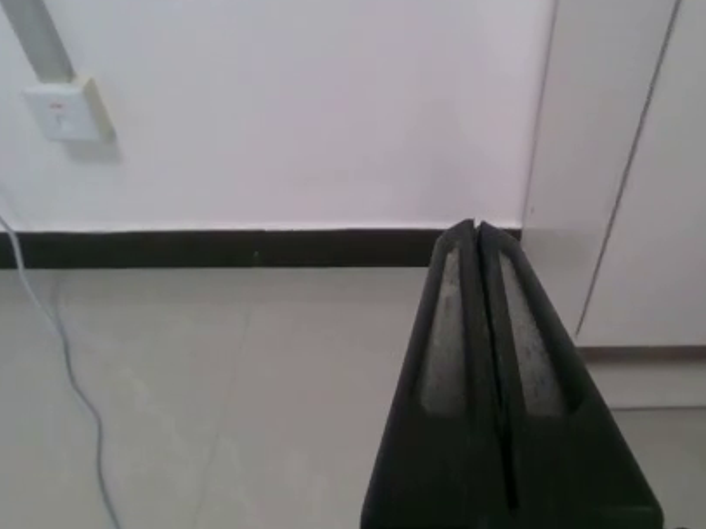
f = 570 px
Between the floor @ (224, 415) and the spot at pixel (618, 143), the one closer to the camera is the spot at pixel (618, 143).
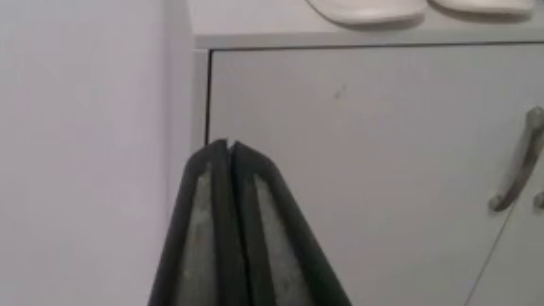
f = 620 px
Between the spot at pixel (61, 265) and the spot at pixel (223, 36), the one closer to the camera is the spot at pixel (223, 36).
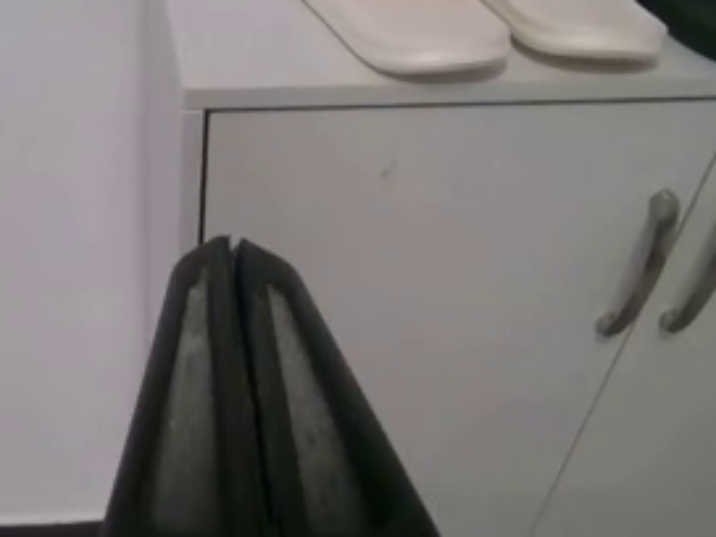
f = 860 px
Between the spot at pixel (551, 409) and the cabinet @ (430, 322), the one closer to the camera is the cabinet @ (430, 322).
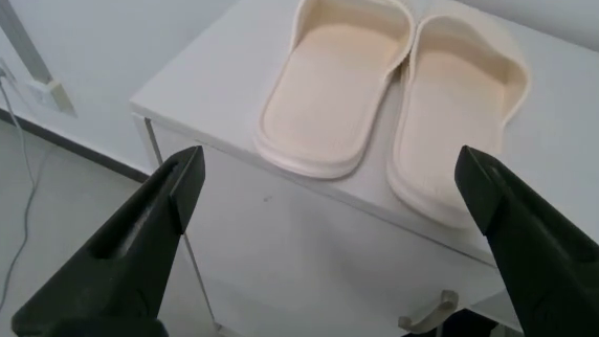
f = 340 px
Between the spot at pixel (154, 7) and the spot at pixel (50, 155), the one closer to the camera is the spot at pixel (154, 7).
